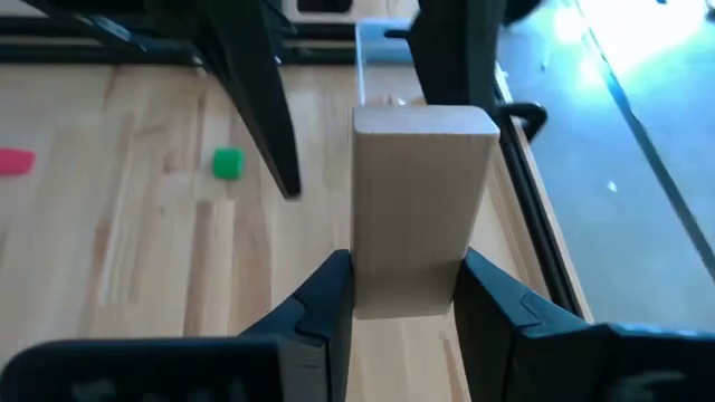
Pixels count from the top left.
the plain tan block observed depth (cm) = 8.0
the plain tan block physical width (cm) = 2.9
